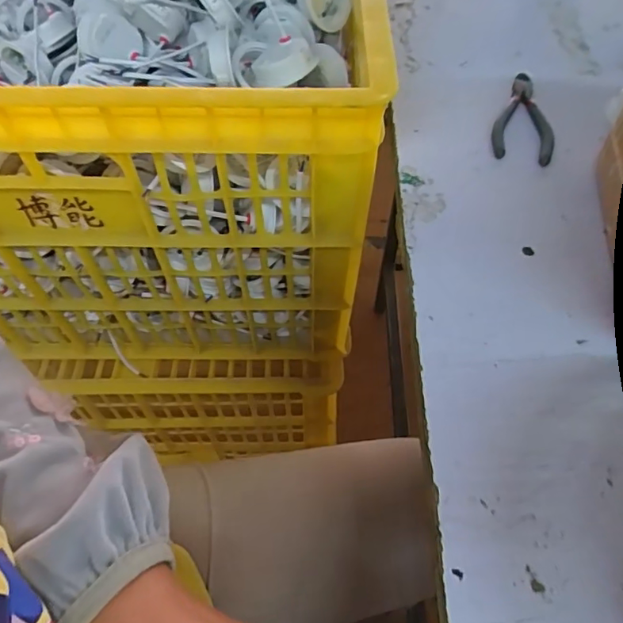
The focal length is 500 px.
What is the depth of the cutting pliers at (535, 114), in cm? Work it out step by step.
Edges: (519, 73), (544, 167)
Real span across the view ~ 8.8 cm
Span in pixels = sqrt((544 - 519)**2 + (167 - 73)**2) = 97 px
Depth = focal length * real span / span in pixels = 500 * 8.8 / 97 = 45.4 cm
